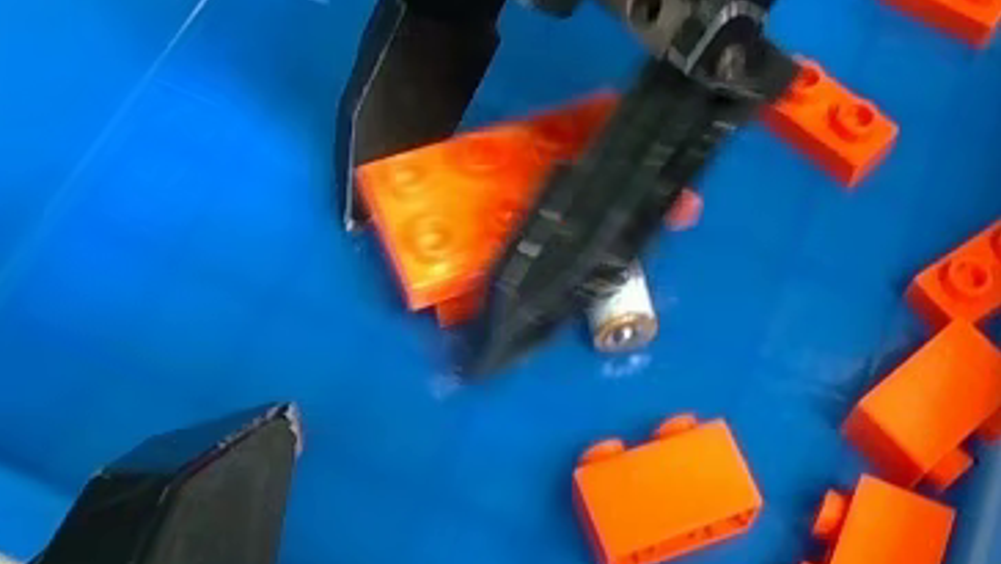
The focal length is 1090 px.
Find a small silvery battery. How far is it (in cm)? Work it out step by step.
Pixel: (622, 309)
Edge pixels: (590, 323), (653, 305)
Apparent size = √((653 − 590)² + (323 − 305)²) = 66 px
Actual size ≈ 1.2 cm
Depth = focal length × actual size / apparent size = 1090 × 1.2 / 66 = 19.8 cm
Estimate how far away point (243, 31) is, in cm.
24.2
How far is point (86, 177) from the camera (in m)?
0.225
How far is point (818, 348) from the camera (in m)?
0.214
